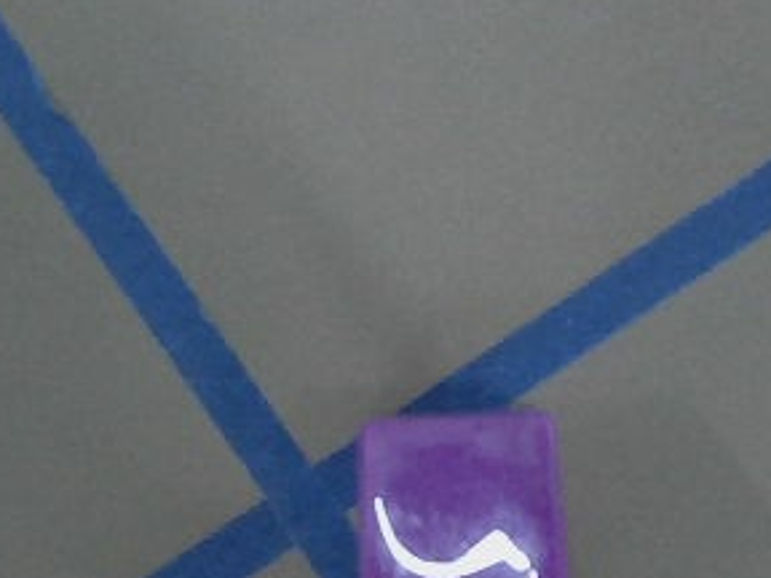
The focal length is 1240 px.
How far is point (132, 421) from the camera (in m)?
0.216
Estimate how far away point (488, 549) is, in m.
0.183
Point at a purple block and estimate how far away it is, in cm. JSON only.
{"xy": [464, 557], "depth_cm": 18.3}
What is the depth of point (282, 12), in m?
0.213
